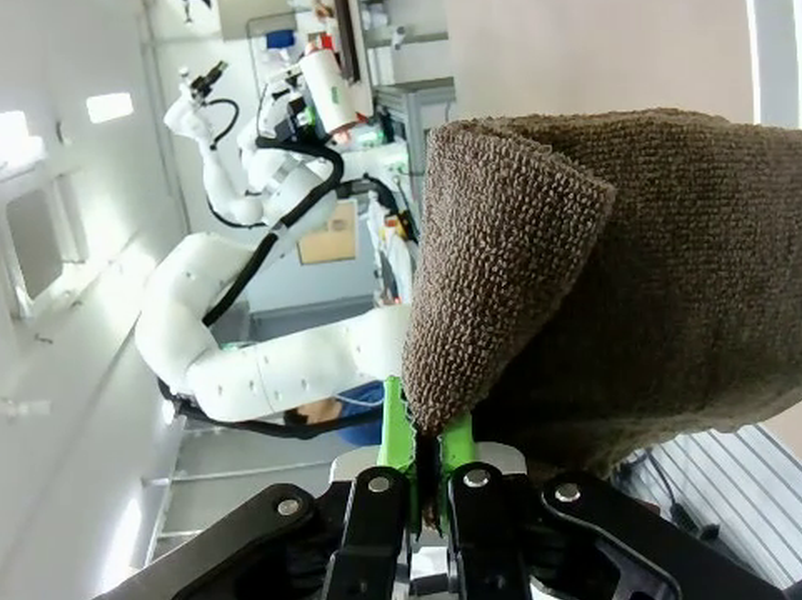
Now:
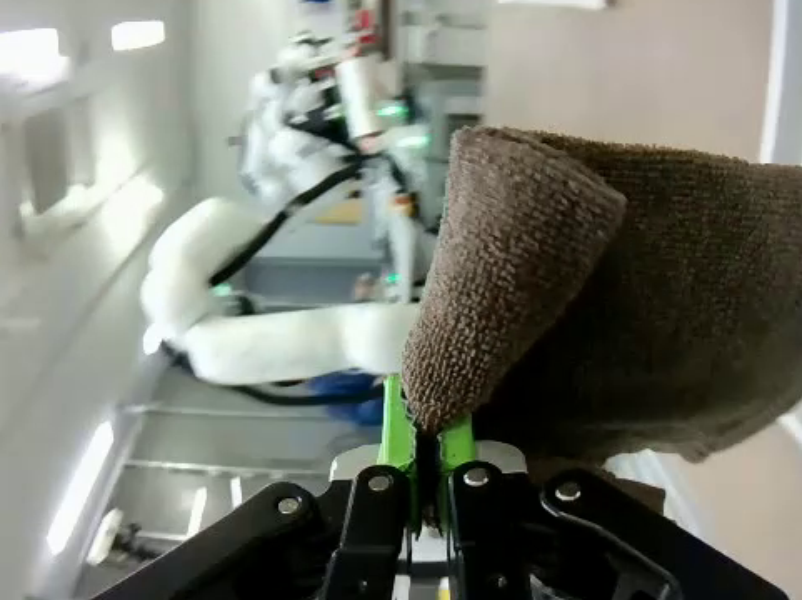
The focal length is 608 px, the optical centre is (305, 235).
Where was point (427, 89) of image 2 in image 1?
[399, 104]
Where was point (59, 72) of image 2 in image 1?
[35, 152]
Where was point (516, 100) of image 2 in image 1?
[487, 73]
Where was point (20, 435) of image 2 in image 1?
[47, 520]
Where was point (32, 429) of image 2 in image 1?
[58, 512]
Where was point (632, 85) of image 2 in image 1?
[601, 6]
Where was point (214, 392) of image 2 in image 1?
[239, 452]
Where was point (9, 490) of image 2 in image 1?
[43, 577]
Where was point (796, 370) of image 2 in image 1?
on the gripper
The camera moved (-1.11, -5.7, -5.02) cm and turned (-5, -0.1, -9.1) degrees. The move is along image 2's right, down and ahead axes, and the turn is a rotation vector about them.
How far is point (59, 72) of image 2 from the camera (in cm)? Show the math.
Match in image 1: (35, 152)
Lens distortion: too large to triangulate
Depth by eye ≈ 317.8 cm
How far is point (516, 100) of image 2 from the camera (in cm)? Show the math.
Match in image 1: (487, 73)
Lens distortion: too large to triangulate
Depth by eye ≈ 84.0 cm
